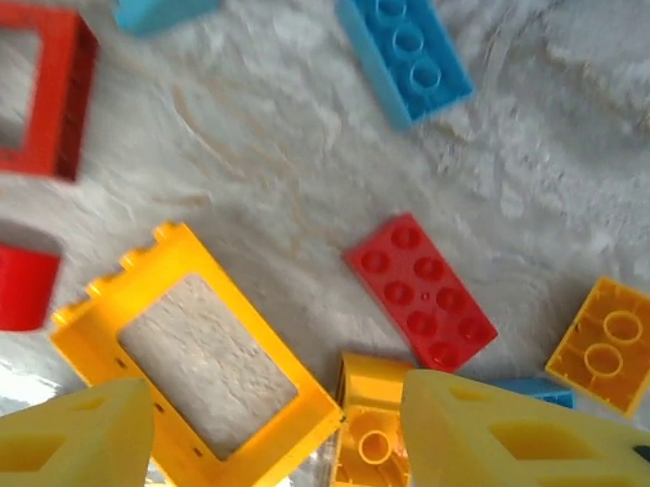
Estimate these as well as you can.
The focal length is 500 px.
To reach the yellow-orange frame lego at [227, 486], the blue brick at [411, 63] would have to move horizontally in the image, toward the left.
best vertical move in the frame to get closer to the blue brick at [411, 63]: up
Sliding the blue brick at [411, 63] over to the yellow-orange frame lego at [227, 486] would move it in the image in this vertical direction: down.
